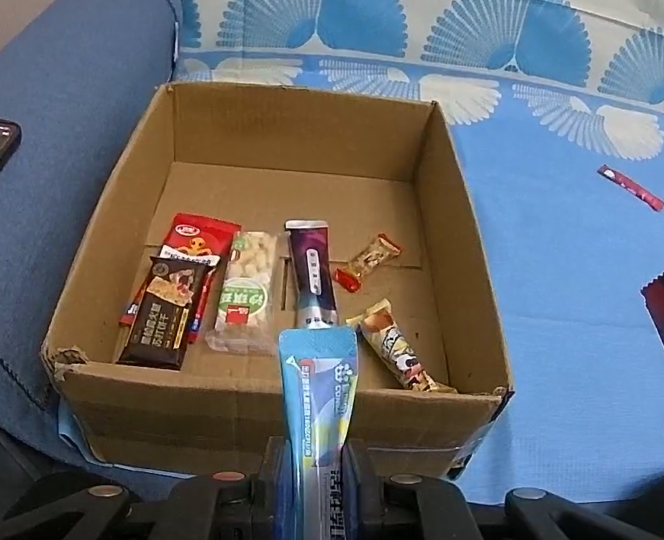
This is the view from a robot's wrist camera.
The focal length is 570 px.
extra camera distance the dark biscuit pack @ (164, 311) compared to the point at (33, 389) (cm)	8.6
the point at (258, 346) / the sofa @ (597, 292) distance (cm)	37.7
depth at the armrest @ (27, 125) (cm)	43.3
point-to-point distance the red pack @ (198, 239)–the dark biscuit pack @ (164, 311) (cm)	10.3
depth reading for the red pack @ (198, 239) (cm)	51.8
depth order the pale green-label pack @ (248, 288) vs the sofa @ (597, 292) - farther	sofa
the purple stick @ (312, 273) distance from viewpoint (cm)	49.8
